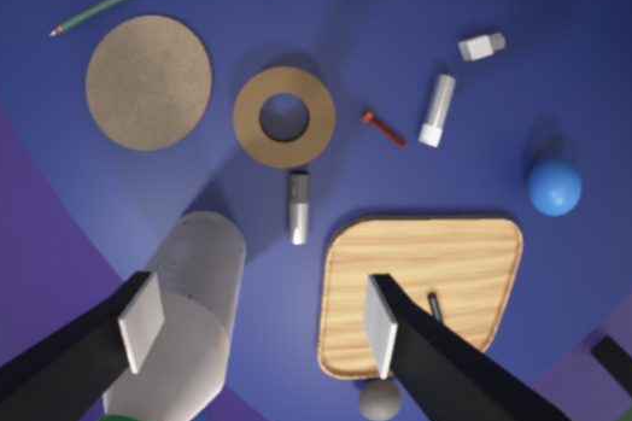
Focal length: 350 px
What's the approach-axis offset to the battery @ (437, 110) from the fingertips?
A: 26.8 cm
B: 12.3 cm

B

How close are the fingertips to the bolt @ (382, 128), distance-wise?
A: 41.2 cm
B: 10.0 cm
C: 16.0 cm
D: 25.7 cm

C

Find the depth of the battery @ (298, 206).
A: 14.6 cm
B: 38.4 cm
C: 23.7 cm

C

